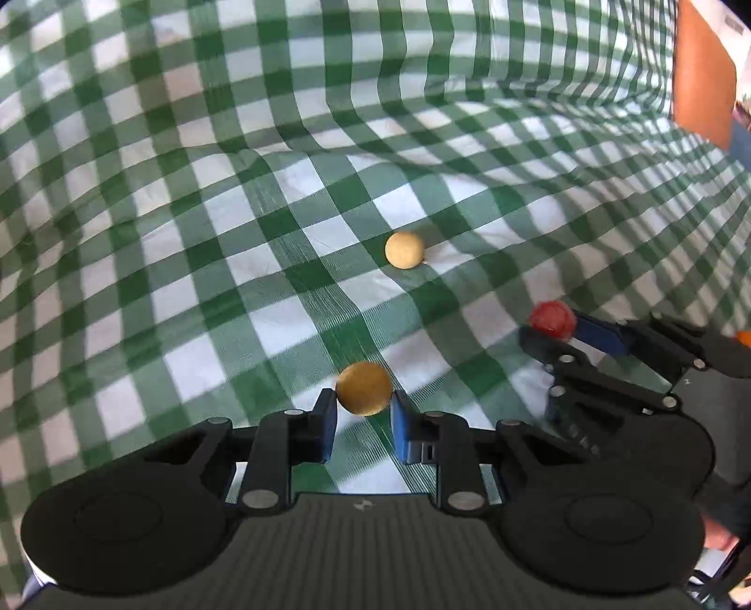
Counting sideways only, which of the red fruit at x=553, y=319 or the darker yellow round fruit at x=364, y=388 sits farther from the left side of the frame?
the red fruit
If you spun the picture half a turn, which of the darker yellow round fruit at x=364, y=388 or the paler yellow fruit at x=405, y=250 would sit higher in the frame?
the darker yellow round fruit
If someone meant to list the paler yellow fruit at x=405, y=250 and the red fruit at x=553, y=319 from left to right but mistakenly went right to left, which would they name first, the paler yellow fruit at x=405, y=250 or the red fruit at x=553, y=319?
the red fruit
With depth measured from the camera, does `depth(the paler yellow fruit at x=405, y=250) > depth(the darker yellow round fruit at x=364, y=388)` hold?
yes
